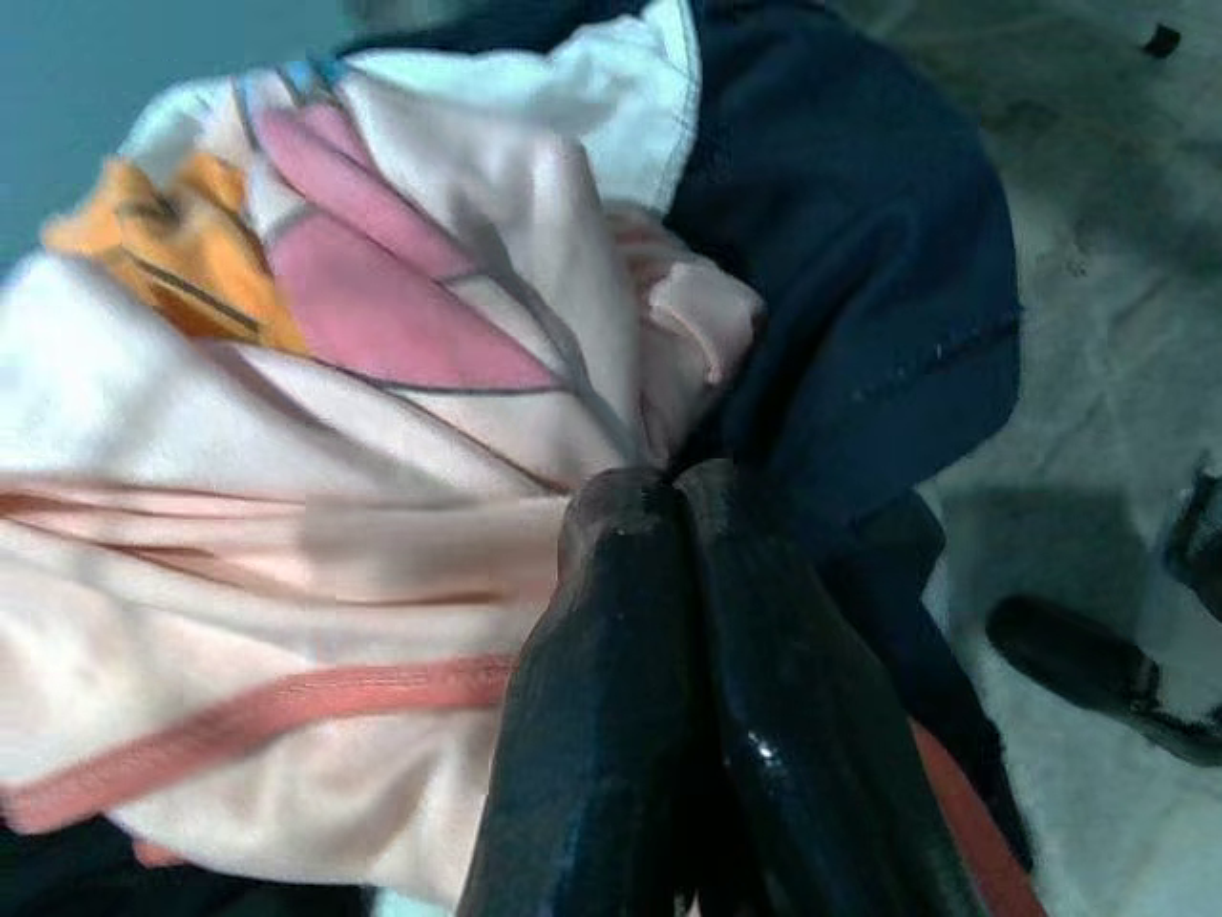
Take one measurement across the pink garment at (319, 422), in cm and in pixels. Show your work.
Real size ≈ 14.8 cm
Opposite edges: (112, 817), (482, 114)
Apparent size = √((482 - 112)² + (817 - 114)²) = 794 px
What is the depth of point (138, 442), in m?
0.118
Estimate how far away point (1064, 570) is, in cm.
66.5
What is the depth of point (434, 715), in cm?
12.2
